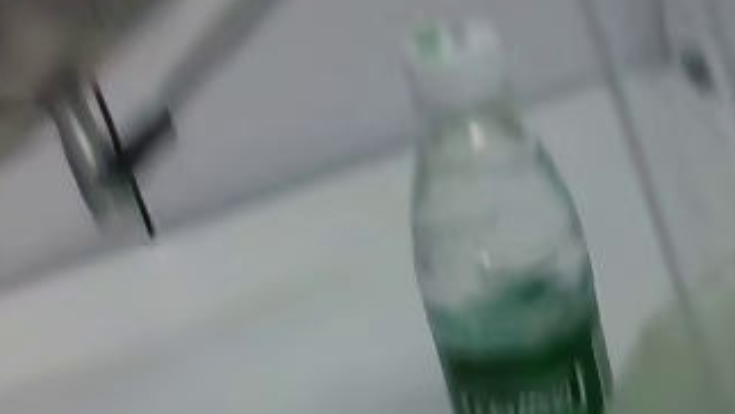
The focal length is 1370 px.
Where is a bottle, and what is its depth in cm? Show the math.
Position in the image: (506, 280)
Edge pixels: (423, 300), (587, 261)
Size in pixels = √((587 − 423)² + (300 − 261)²) = 169 px
True size ≈ 5.7 cm
Distance from the camera = focal length × true size / size in pixels = 1370 × 5.7 / 169 = 46.2 cm
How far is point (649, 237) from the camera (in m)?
0.704
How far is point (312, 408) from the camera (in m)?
0.623
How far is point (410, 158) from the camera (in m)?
0.883
